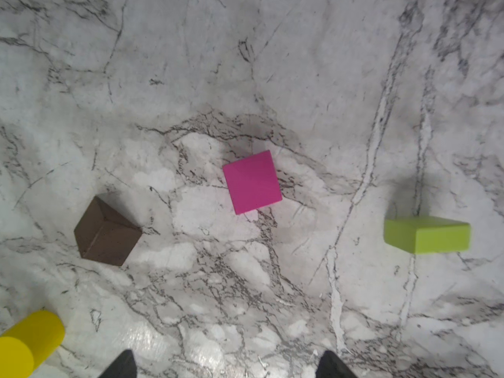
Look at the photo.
Someone who gets it wrong says the yellow cylinder located at (24, 346) is on which side of the gripper in the camera view, left or right?
Right.
To grab the yellow cylinder located at (24, 346) from the side while staying clear of the brown cube located at (107, 232), approach from its left or right side, camera's view?
Left.
If a printer prints this photo starting from its bottom edge, which of the yellow cylinder located at (24, 346) or the lime block located at (426, 234) gets printed first?
The yellow cylinder.
Hit the lime block located at (426, 234) from its left side, as seen in the image: would it move toward the picture's middle?
No.
If the wrist camera were aimed at the lime block located at (426, 234), which way should it pan to aim at the brown cube located at (107, 232), right or left?
Left.
